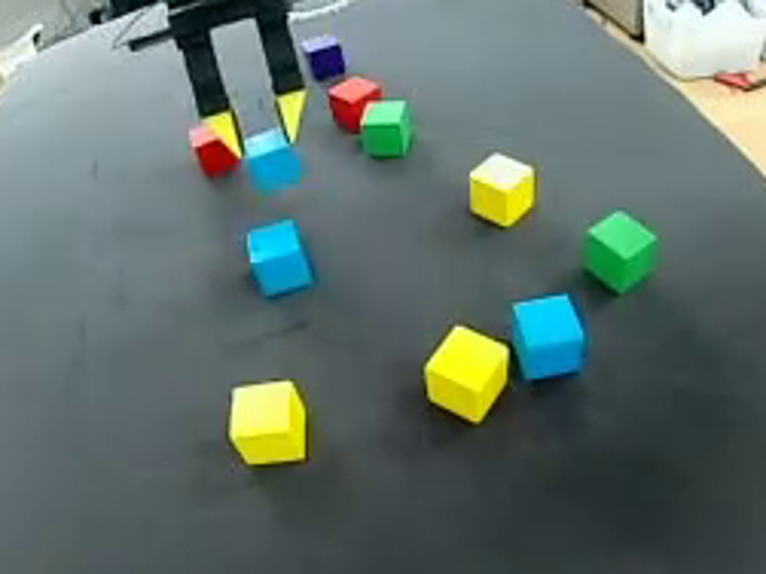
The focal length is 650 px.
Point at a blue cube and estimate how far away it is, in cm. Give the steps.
Position in the image: (550, 340)
Opposite edges: (543, 297), (554, 376)
Size in the image = √((554 − 543)² + (376 − 297)²) = 80 px
True size ≈ 4.0 cm
Distance = focal length × true size / size in the image = 650 × 4.0 / 80 = 32.5 cm
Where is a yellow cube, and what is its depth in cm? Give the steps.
Position in the image: (468, 361)
Opposite edges: (448, 410), (485, 336)
Size in the image = √((485 − 448)² + (410 − 336)²) = 83 px
True size ≈ 4.0 cm
Distance = focal length × true size / size in the image = 650 × 4.0 / 83 = 31.3 cm
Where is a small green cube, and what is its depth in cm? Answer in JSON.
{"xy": [389, 123], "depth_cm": 43.5}
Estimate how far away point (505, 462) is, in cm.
30.5
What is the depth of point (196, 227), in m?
0.452
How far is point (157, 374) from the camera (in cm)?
37.8
